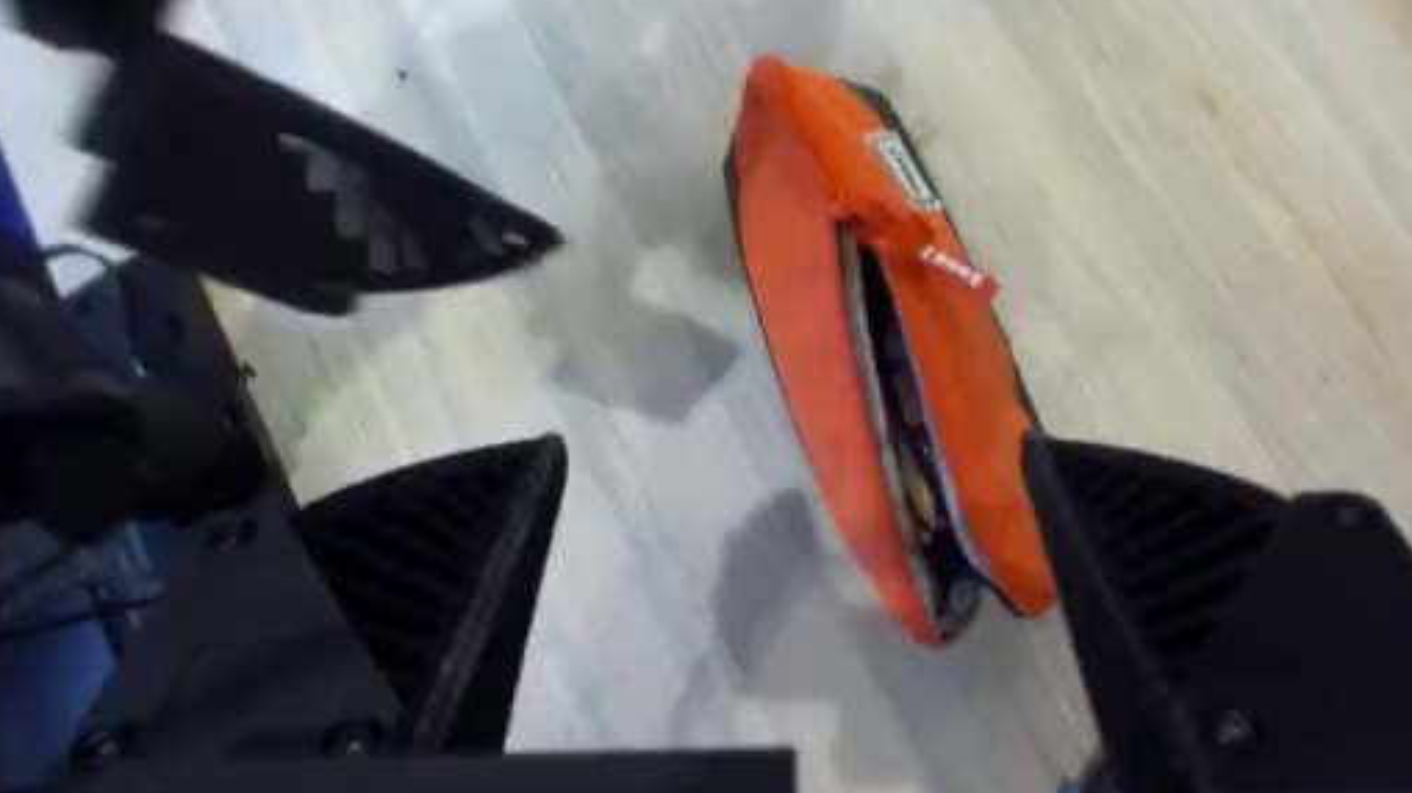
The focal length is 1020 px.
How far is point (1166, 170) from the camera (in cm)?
41.6
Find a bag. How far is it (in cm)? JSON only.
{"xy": [794, 306], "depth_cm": 37.0}
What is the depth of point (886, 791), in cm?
40.6
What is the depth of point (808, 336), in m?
0.36
